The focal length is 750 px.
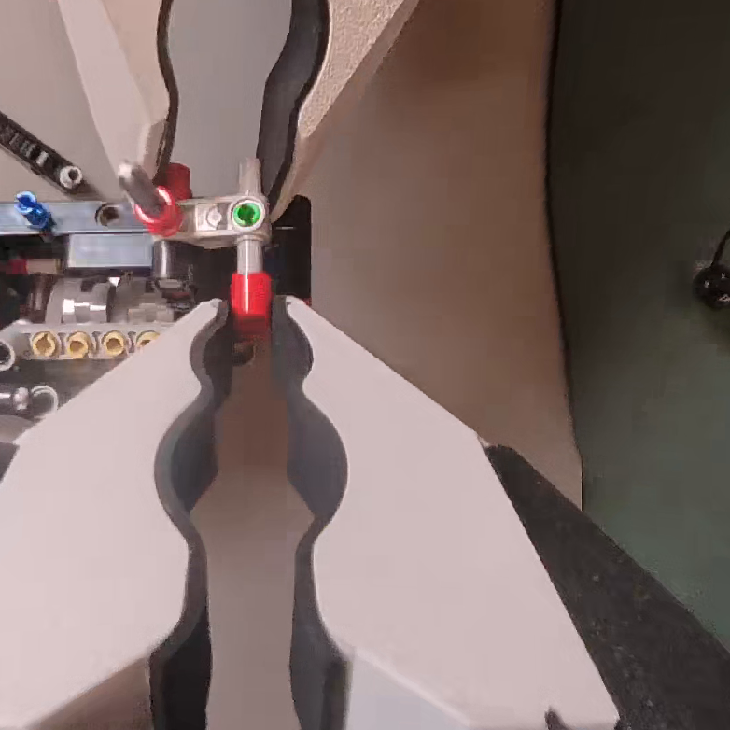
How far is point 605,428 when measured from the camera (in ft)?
1.037

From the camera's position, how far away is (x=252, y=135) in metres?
0.253

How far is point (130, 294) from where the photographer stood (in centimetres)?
16.2

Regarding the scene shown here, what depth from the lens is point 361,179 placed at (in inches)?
10.89

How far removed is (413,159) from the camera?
0.287 meters

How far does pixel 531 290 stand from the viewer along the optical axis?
323mm

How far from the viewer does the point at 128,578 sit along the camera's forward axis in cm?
7.4
